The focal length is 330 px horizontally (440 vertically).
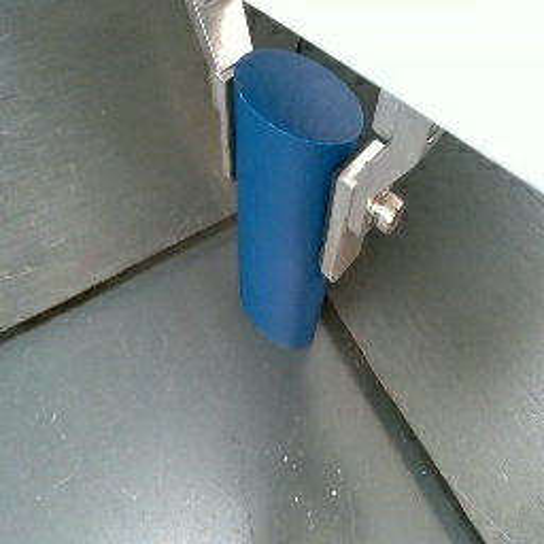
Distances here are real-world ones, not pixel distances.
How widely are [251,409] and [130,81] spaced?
5.84 inches

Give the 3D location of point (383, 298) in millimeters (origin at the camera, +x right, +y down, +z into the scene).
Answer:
(60, 9, 168)

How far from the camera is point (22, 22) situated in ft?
0.531

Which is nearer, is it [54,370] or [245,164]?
[245,164]

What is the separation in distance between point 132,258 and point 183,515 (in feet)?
0.354

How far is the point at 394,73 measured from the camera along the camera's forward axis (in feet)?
0.238

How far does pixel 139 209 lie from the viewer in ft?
0.631

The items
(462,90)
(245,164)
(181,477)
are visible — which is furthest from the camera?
(181,477)

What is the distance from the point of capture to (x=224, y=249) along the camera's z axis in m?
0.212

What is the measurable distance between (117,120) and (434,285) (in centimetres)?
17.7

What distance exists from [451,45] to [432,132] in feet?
0.107

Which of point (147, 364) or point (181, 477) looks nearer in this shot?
point (181, 477)

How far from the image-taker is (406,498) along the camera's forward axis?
15.0 cm

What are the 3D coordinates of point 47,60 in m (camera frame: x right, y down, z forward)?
(-0.111, -0.082, 0.167)

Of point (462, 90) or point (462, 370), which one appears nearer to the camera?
point (462, 90)

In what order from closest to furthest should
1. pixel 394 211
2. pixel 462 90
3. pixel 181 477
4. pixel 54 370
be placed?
pixel 462 90 → pixel 394 211 → pixel 181 477 → pixel 54 370

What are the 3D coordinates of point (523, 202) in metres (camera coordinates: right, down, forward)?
(0.109, -0.023, 0.139)

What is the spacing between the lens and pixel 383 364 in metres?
0.164

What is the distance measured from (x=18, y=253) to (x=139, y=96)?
8.9 cm

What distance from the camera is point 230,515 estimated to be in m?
0.144

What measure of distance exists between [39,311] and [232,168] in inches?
4.76

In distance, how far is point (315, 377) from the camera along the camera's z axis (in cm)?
17.5

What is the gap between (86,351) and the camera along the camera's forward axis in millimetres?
176
